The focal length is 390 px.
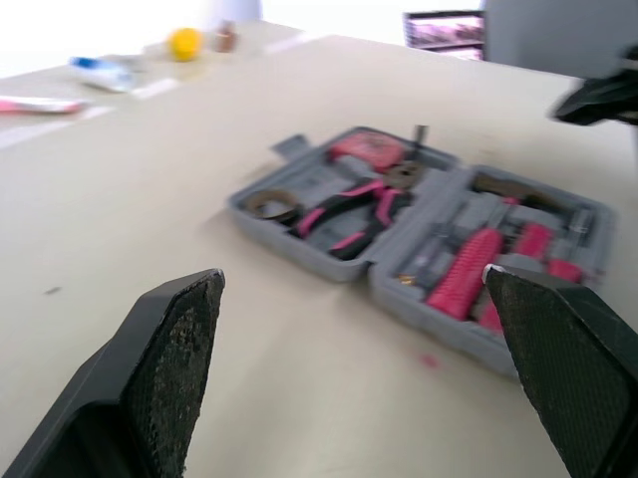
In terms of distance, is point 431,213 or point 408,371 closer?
point 408,371

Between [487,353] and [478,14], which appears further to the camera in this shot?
[478,14]

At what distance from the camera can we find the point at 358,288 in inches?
10.04

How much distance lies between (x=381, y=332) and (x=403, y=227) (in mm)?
78

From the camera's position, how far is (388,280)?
233mm

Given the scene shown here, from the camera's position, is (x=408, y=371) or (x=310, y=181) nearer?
(x=408, y=371)

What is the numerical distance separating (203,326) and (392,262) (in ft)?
0.563

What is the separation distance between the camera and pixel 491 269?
104 mm

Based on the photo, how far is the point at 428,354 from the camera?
21.8 centimetres

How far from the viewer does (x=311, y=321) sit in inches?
9.16

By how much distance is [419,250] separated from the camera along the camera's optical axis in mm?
263

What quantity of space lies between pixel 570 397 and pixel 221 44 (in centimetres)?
83.7

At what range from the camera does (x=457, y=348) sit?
0.217 metres

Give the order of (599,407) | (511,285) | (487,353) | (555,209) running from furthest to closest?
(555,209) → (487,353) → (511,285) → (599,407)

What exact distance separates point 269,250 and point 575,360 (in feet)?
0.746

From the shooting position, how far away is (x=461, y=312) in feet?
0.715

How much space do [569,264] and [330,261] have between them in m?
0.156

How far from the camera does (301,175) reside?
0.346m

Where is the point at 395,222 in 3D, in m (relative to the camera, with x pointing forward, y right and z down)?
(0.279, 0.052, -0.012)

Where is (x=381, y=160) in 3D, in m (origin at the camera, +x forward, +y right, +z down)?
(0.353, 0.054, -0.071)

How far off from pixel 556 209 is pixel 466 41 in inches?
36.99

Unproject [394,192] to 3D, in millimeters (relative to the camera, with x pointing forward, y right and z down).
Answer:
(306, 57, -37)

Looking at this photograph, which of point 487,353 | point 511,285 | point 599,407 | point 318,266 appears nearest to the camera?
point 599,407
